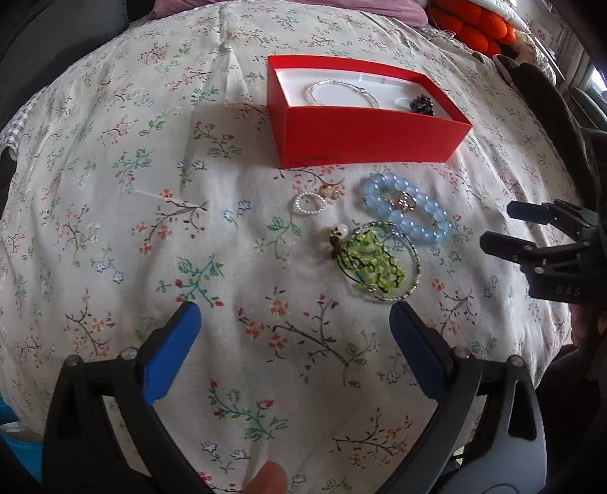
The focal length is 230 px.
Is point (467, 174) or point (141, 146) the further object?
point (467, 174)

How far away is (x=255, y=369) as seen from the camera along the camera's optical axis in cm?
11.6

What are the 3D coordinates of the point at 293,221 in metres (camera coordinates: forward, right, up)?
(0.160, 0.000, 0.012)

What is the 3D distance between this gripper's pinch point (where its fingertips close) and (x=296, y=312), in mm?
8

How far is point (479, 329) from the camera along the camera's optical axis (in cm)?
12.8

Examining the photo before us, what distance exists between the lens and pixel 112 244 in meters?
0.13

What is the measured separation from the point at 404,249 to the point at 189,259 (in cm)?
15.1

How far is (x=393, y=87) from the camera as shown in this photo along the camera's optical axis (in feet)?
0.61

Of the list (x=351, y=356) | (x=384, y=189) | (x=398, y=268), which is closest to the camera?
(x=351, y=356)

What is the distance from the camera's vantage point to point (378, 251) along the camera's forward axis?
0.510 feet

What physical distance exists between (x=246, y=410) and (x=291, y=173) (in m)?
0.17

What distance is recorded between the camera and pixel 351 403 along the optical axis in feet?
0.36

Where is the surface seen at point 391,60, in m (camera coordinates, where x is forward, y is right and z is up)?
(0.278, 0.163, 0.297)

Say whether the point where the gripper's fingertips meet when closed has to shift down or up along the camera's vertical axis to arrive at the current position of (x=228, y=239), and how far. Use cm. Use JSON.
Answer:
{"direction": "up", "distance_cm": 3.4}

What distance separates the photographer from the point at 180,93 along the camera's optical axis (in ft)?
0.66

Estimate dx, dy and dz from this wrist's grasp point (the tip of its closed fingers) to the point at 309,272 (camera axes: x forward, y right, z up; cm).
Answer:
(1.3, 1.0, 1.4)

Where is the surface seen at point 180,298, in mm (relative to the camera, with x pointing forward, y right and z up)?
(125, -68, -35)

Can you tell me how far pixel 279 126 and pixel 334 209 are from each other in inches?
2.83

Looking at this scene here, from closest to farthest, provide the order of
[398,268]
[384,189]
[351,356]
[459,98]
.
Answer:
1. [351,356]
2. [398,268]
3. [384,189]
4. [459,98]

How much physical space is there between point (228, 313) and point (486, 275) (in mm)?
204

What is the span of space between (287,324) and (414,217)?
0.13 m

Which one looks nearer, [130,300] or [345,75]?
[130,300]

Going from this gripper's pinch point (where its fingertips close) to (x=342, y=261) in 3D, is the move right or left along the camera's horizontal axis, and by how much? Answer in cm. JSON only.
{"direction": "right", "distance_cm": 3.2}

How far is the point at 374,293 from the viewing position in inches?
5.52

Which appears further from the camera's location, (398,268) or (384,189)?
(384,189)

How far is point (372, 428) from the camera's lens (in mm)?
102

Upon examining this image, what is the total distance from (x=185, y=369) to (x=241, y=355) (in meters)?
0.04
